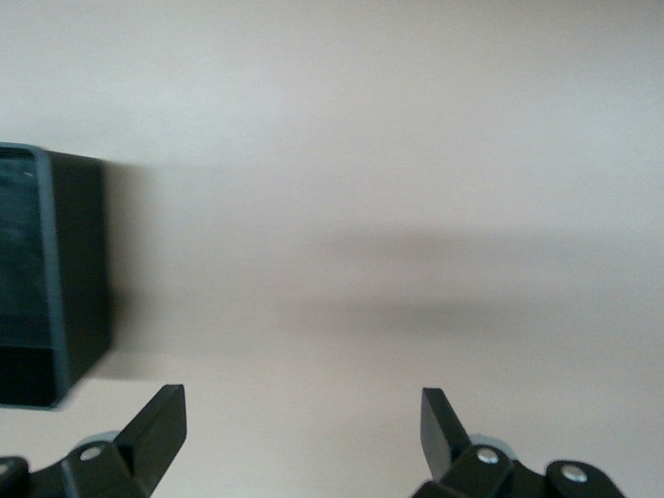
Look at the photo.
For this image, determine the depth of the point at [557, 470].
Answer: 0.098 m
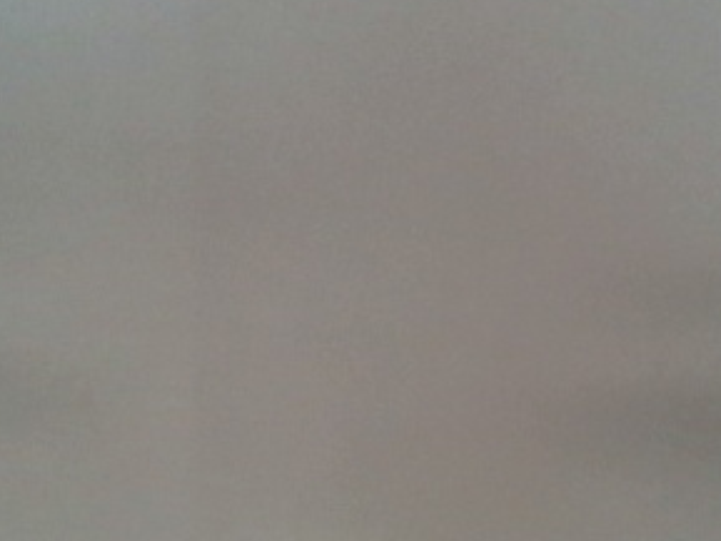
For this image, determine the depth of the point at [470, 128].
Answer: 0.542 m
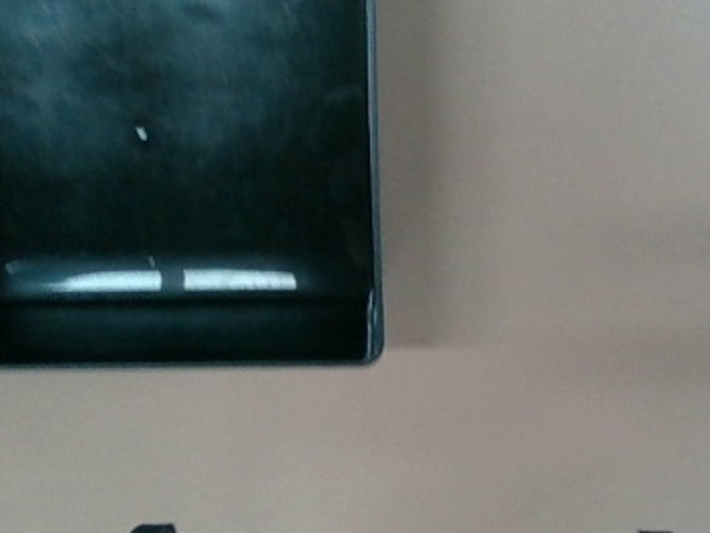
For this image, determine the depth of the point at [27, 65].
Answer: 0.527 m
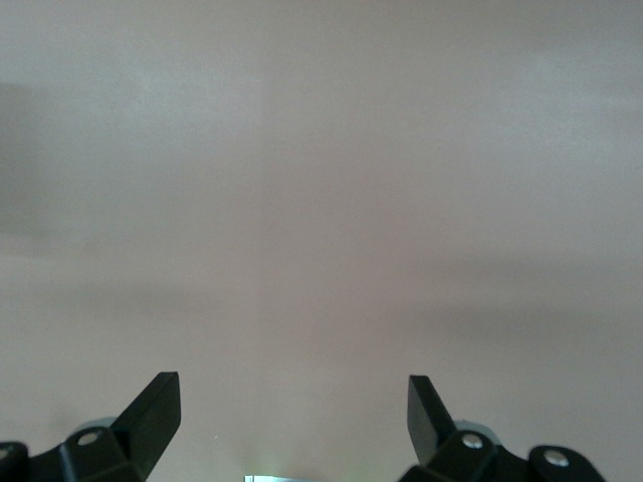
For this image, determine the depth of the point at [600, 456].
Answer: 0.616 m
